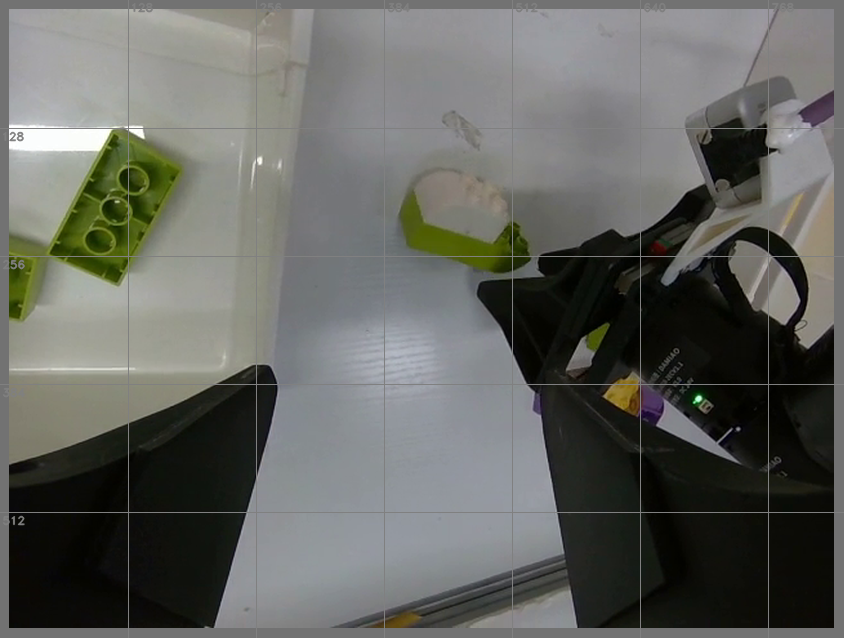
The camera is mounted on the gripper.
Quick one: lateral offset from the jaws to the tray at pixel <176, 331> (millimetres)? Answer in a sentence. The TCP must translate sideways to align with the tray at pixel <176, 331>, by 130 millimetres to the left.
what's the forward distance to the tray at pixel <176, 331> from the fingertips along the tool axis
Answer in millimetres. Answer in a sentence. The forward offset of the tray at pixel <176, 331> from the gripper's fingertips along the tool axis is 90 millimetres.
